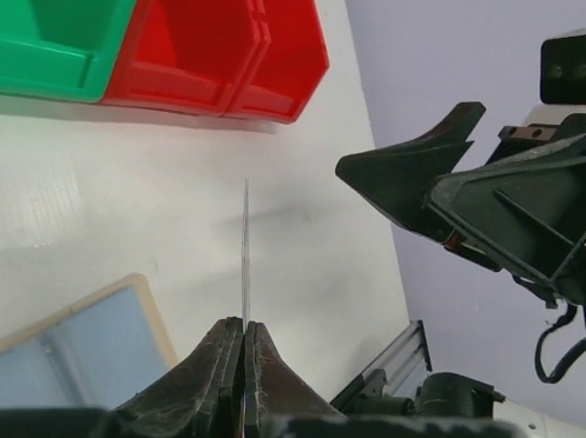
Laterally, the green bin at (x=45, y=42) lies away from the gripper tips by 10.5 centimeters to the left.
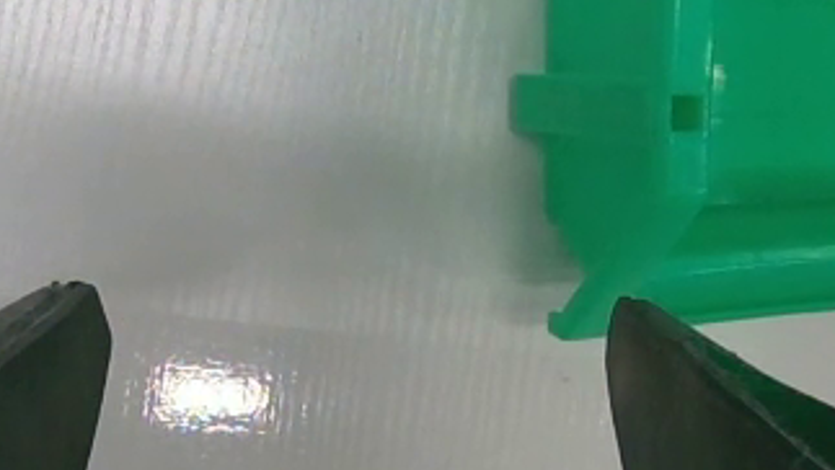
Laterally, the green bin at (x=813, y=96) lies away from the gripper tips by 12.2 centimeters to the right.
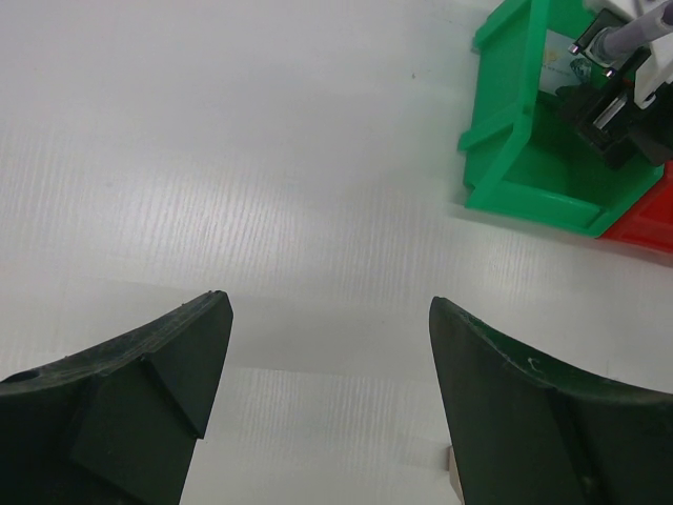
Laterally, the green bin at (x=531, y=170) lies away from the gripper tips by 16.3 centimeters to the right.
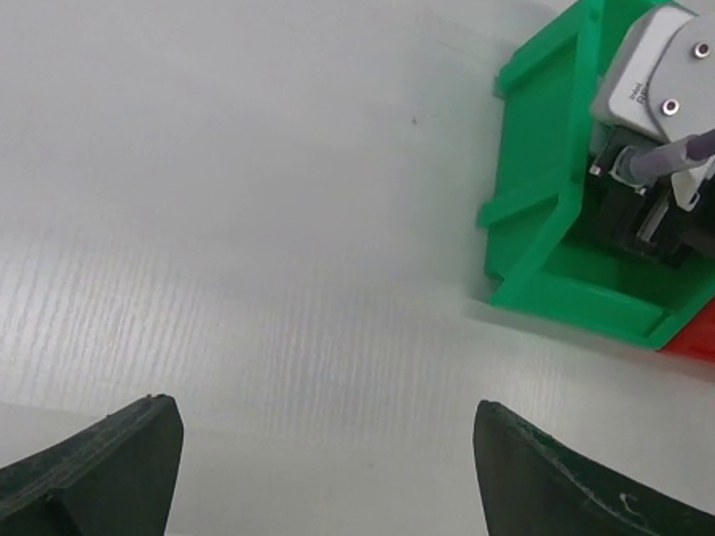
Laterally, the green bin at (x=551, y=134) lies away from the gripper tips by 10.9 centimeters to the right.
